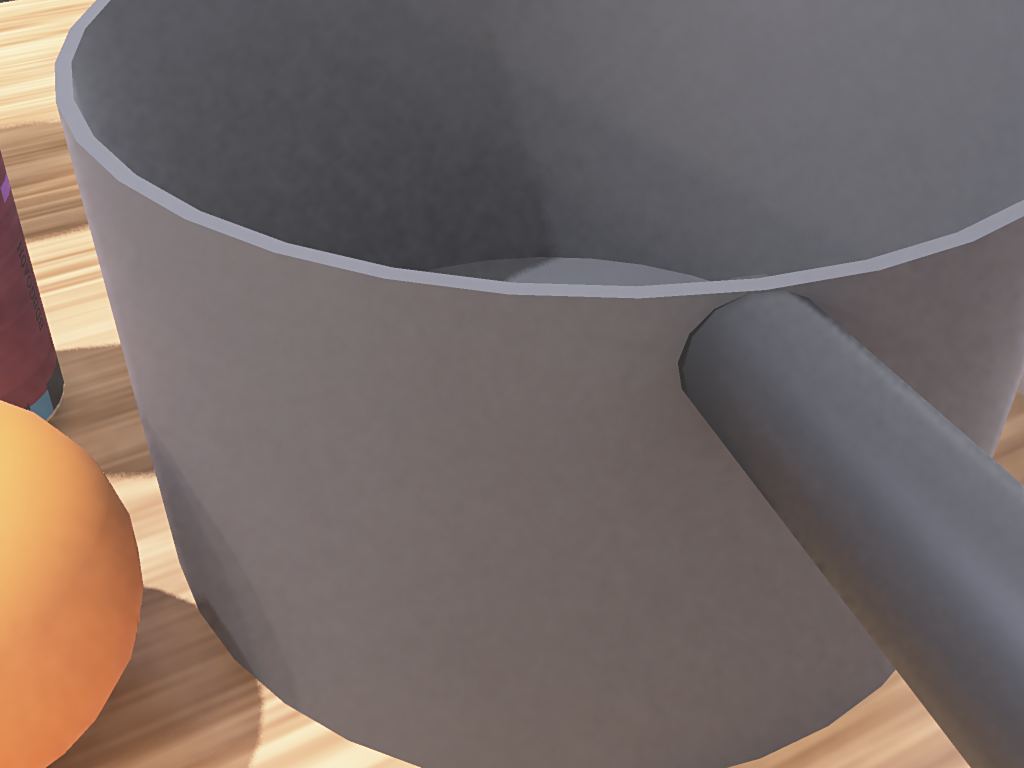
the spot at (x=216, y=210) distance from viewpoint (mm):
307
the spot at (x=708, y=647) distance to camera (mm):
210
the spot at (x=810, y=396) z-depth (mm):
139
